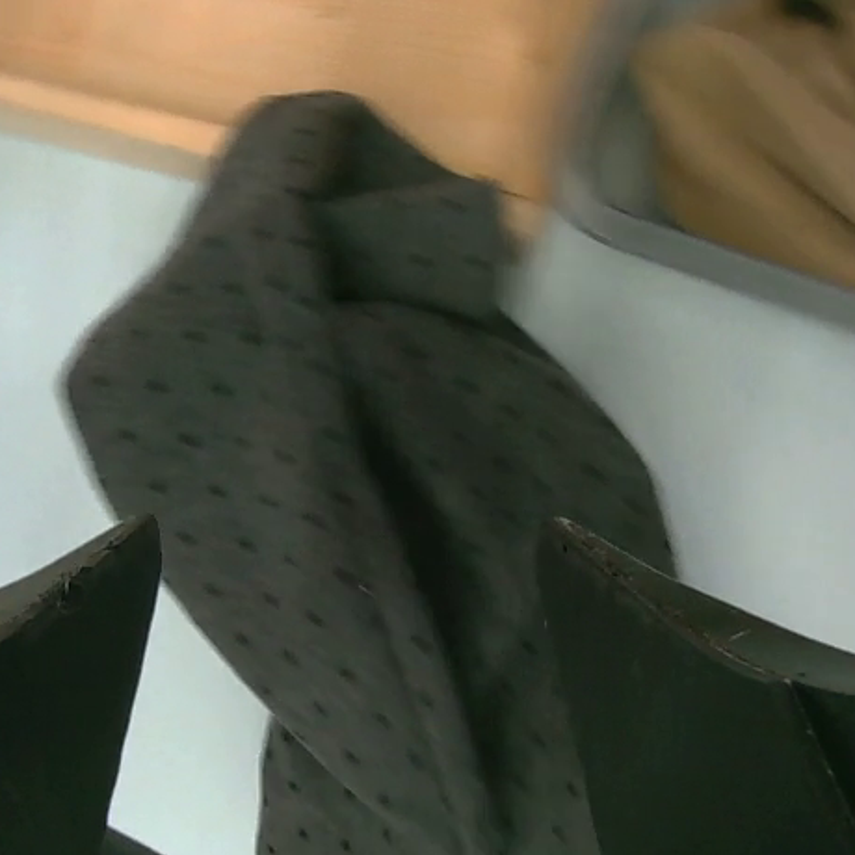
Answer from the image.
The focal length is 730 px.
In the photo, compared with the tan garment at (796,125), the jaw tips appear lower.
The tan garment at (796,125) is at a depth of 26.0cm.
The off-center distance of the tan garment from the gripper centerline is 16.3cm to the right.
